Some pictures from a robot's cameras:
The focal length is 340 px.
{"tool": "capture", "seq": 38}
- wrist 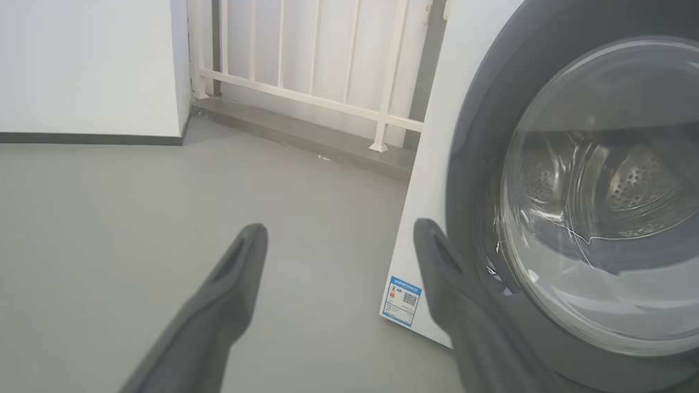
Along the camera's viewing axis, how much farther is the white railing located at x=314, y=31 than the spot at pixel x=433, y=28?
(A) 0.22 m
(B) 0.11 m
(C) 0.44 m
A
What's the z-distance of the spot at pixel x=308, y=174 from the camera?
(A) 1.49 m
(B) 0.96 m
A
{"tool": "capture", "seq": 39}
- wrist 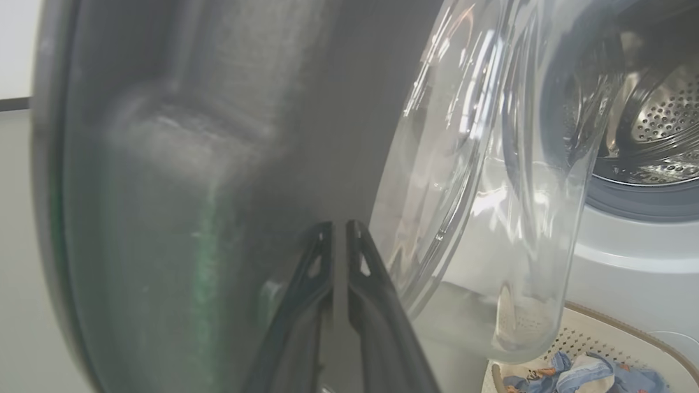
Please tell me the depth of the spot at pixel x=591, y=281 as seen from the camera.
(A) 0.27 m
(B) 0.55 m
B
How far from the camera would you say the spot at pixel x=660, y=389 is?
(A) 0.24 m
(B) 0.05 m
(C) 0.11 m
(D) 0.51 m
D
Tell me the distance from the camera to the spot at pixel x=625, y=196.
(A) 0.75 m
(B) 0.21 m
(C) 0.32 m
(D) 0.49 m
D
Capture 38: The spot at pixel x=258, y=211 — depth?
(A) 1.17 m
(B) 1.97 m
A
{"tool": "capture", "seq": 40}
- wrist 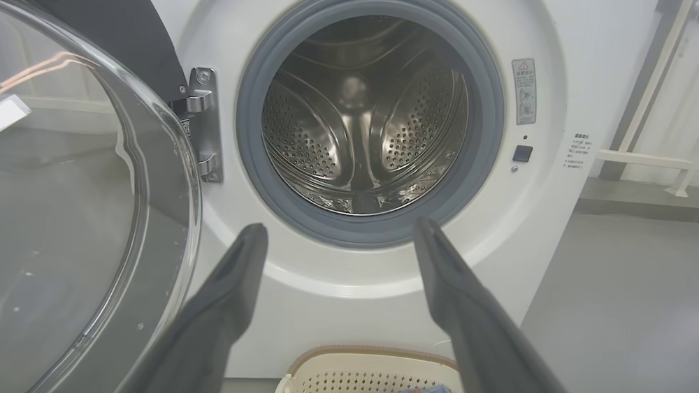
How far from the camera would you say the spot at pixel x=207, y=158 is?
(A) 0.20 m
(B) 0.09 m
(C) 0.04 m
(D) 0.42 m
D
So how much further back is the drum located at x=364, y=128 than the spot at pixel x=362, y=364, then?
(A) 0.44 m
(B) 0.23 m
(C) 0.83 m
B
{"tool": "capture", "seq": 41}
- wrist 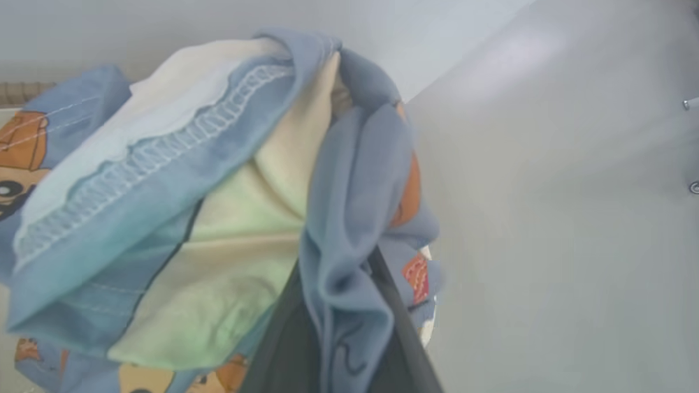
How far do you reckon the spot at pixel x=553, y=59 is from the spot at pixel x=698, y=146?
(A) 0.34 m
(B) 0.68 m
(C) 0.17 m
B
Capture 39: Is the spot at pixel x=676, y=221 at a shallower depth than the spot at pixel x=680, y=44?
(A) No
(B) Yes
B
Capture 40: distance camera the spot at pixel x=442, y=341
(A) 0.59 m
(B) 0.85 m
A
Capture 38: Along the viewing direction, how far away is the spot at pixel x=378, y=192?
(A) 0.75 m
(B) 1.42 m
B
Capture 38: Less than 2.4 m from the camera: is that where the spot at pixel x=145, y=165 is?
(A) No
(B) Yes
B
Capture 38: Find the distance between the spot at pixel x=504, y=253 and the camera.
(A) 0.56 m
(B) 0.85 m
A
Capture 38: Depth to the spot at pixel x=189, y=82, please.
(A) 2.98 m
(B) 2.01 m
B
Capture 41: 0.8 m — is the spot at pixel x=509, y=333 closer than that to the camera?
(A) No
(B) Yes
B
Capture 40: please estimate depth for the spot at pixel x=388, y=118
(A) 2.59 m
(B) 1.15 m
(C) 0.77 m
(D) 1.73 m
C
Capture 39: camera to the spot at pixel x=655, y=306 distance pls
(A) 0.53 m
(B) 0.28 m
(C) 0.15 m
A
